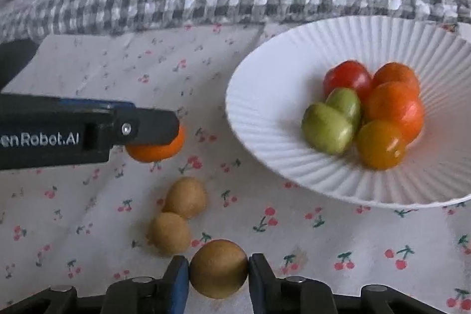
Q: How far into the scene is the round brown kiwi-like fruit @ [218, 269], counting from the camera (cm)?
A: About 13.0cm.
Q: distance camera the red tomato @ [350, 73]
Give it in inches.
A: Roughly 9.6in.
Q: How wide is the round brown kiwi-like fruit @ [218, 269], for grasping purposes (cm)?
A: Somewhere near 2.2cm.
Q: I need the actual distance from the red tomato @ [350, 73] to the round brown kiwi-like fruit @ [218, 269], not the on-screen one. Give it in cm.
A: It comes to 17.9cm.
